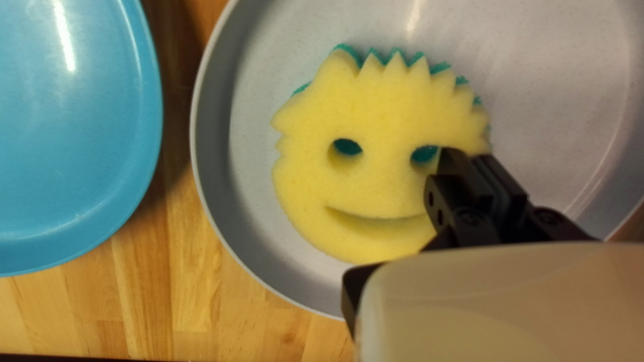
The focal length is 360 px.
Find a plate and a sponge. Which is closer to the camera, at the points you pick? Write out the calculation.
Plate: pixel (261, 80), depth: about 17.7 cm
Sponge: pixel (382, 181), depth: about 15.5 cm
Depths: 15.5 < 17.7
Closer: sponge
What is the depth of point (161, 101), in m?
0.157
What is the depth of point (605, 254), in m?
0.076
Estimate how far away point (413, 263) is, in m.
0.077
